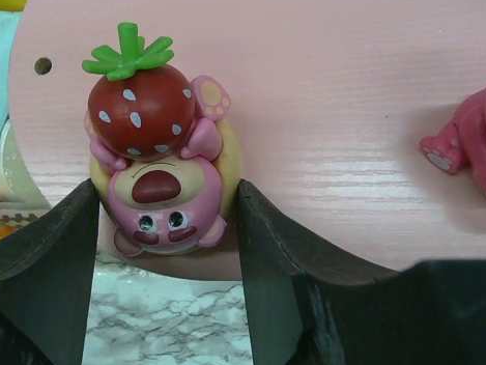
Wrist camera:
fingertip-to-pink strawberry-topped plastic figurine at (156,151) distance	0.035 meters.
